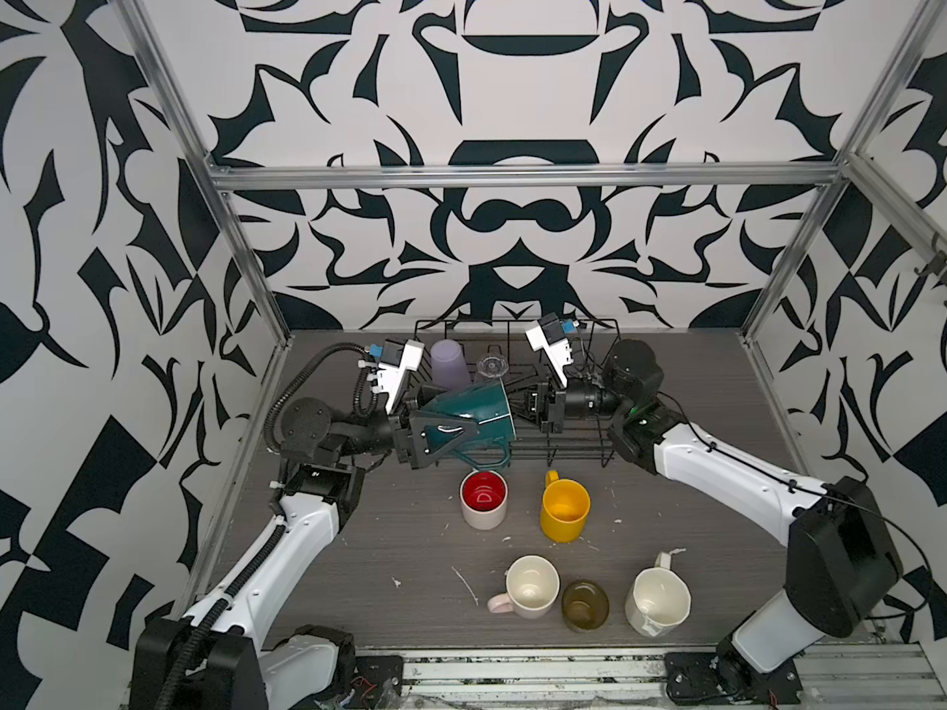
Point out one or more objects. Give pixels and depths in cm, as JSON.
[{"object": "cream mug pink handle", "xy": [532, 589], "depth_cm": 83.4}, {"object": "olive green glass", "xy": [585, 605], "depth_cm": 82.2}, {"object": "aluminium base rail", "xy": [897, 681], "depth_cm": 77.1}, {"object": "cream white mug", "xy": [658, 600], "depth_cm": 82.4}, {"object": "aluminium frame crossbar", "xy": [498, 176], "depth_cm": 95.4}]
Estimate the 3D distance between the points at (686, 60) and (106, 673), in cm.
108.0
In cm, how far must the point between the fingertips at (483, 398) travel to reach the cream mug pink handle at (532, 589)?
37.5
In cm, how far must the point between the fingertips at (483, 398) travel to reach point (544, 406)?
8.3
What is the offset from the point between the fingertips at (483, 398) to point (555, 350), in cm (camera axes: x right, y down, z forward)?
9.4, -6.3, -2.6
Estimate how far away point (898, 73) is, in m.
0.81
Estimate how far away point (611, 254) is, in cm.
111.7
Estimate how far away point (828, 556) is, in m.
0.44
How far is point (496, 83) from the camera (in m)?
0.84
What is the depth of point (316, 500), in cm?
57.0
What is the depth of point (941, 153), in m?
0.75
